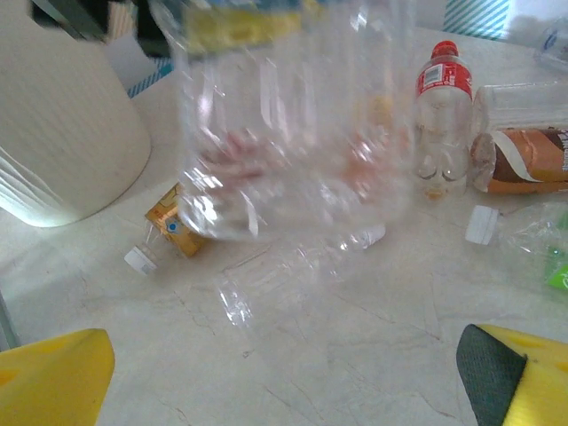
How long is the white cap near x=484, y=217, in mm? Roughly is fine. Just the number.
31
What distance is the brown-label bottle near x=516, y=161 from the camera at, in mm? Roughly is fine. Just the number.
297
